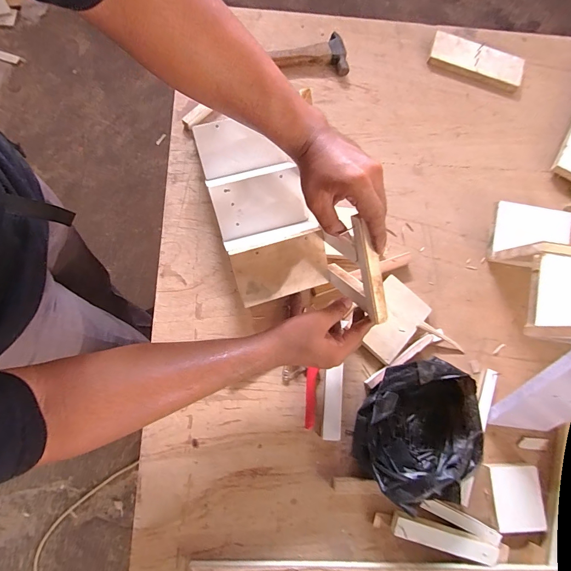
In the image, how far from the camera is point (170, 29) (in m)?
0.29

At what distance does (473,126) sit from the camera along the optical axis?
68.7cm

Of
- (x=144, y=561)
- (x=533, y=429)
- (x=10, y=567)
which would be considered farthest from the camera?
(x=10, y=567)

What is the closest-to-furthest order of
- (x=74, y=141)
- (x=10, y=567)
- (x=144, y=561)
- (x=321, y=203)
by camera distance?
(x=321, y=203) < (x=144, y=561) < (x=10, y=567) < (x=74, y=141)

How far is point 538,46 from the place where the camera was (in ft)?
2.46

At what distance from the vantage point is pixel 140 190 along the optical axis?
1.37m

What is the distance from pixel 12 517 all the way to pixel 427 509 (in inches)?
48.54

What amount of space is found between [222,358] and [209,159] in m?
0.35

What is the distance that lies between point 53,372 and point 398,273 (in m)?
0.52

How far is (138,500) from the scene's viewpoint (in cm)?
47.9

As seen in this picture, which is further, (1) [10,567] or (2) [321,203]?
(1) [10,567]

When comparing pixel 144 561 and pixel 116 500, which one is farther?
pixel 116 500

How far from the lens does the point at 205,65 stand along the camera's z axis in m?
0.32

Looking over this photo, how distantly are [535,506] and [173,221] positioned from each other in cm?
72.3

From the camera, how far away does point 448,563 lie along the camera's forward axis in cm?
47.3

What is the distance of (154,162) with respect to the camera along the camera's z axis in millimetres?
1391

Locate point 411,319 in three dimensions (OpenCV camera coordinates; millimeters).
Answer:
(210, 57, 564)

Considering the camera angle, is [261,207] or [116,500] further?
[116,500]

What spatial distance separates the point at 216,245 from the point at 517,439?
0.59 metres

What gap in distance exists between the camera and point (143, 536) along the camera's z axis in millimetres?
469

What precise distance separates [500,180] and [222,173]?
530mm

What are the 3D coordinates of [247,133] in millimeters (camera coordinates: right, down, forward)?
(-63, -254, 564)

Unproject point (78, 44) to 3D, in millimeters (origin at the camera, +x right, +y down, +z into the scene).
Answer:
(-882, -1025, 1438)
